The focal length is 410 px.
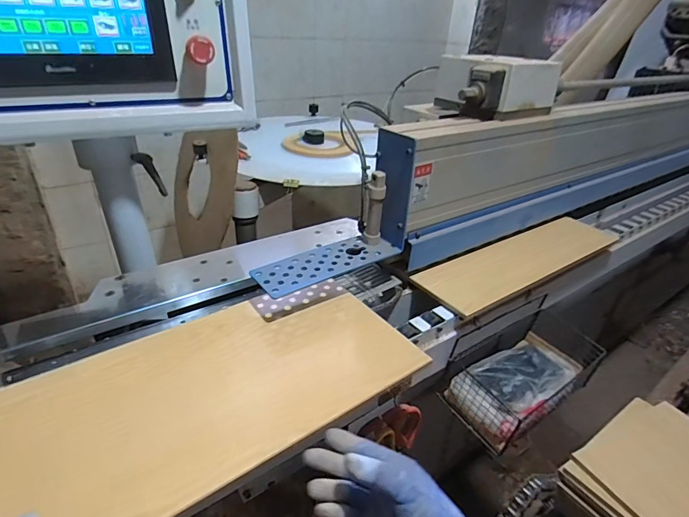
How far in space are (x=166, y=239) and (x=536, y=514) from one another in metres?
2.09

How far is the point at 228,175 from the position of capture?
1.09m

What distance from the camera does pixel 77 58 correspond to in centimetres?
52.3

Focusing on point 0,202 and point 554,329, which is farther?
point 0,202

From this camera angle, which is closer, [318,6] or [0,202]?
[0,202]

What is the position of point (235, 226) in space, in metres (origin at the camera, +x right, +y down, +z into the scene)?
(-0.311, -0.090, 1.172)

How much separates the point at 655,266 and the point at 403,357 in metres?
1.54

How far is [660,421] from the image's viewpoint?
0.65 meters

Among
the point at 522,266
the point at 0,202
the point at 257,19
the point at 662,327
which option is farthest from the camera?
the point at 662,327

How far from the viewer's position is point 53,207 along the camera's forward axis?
186.1 centimetres

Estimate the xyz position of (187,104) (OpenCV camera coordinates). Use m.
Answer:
(-0.231, -0.226, 0.602)

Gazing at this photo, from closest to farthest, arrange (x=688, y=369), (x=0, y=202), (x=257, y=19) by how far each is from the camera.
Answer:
(x=688, y=369) < (x=0, y=202) < (x=257, y=19)

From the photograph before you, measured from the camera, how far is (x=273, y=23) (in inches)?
83.69

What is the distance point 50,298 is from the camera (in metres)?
1.83

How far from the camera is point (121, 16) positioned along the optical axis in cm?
53.0

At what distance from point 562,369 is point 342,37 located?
7.667ft

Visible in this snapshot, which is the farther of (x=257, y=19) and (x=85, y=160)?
(x=257, y=19)

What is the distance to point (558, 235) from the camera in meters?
0.85

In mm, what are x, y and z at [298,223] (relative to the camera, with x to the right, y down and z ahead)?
(-330, -247, 2915)

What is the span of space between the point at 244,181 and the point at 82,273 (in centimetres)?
140.9

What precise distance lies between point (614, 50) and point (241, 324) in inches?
77.31

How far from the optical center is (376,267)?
0.73m

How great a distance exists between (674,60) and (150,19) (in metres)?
1.64
